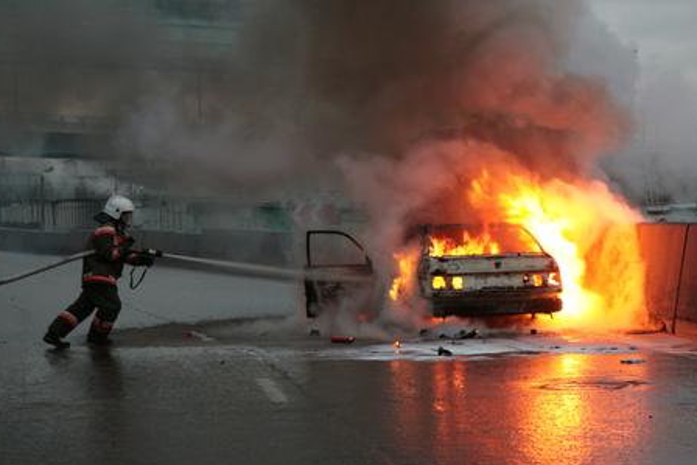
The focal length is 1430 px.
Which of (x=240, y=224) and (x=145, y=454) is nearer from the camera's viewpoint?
(x=145, y=454)

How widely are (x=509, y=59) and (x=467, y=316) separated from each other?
613 cm

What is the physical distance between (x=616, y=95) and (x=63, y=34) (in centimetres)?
1138

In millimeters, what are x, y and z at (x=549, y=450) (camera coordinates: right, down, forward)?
(1274, 1378, 8972)

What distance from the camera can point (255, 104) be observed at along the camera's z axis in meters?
27.5

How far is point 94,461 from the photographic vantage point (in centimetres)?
879

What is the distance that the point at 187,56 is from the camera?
2891 centimetres

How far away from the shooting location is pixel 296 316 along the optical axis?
20668 mm

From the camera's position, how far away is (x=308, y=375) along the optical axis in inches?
530

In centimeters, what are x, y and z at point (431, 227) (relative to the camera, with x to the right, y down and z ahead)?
(111, -6, 1916)

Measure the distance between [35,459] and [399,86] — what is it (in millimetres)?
15298

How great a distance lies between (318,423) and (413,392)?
2023mm

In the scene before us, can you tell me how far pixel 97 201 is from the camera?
215ft

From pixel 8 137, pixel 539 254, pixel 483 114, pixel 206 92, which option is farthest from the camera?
pixel 8 137

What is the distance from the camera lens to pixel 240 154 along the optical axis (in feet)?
91.2

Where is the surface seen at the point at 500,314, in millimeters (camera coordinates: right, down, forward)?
(1875, 1019, 17623)

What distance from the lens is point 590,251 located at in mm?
20115

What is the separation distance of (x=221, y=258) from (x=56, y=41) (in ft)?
45.0

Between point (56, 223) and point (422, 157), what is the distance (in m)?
60.6

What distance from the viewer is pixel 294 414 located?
35.2ft

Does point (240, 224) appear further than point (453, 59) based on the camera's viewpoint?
Yes

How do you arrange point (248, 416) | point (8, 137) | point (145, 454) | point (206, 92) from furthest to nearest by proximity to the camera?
point (8, 137)
point (206, 92)
point (248, 416)
point (145, 454)
